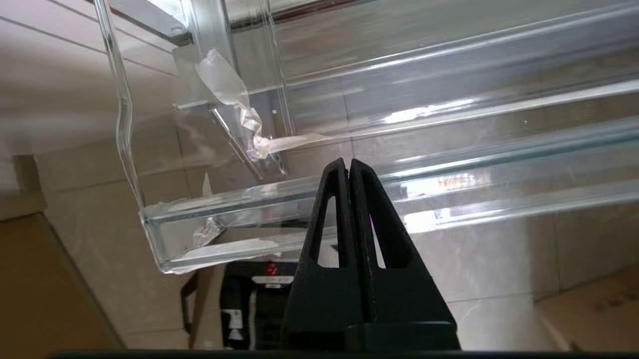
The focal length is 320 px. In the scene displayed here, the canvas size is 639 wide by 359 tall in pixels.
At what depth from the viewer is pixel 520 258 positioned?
1.059m

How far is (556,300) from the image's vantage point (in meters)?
1.080

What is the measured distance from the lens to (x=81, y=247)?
125.4 cm

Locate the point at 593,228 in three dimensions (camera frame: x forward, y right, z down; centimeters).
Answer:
(102.5, 87.4, 15.6)

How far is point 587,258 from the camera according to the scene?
3.394 feet

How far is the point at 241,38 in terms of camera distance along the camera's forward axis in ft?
1.021

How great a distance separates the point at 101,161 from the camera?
3.852 ft

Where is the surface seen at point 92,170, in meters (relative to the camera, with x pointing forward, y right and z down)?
(1.174, -0.848, -0.033)

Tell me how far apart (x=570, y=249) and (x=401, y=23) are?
3.624 ft

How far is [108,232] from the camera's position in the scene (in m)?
1.229

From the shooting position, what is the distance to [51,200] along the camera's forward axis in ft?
4.103

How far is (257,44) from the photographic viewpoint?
0.314 meters

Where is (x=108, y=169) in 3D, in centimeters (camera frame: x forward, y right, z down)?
(118.0, -79.0, -3.9)

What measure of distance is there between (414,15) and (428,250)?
94.1cm

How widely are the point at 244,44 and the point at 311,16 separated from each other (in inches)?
2.76

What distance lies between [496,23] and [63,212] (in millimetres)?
1538
